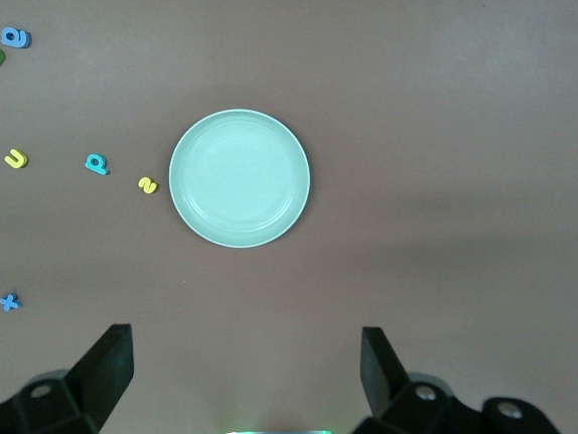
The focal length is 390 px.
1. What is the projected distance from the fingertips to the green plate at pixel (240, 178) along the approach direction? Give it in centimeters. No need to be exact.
41 centimeters.
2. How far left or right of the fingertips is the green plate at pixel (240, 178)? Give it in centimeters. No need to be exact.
Left 4 centimeters.
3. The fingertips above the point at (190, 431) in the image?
Yes.
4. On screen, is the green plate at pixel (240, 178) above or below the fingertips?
Above.
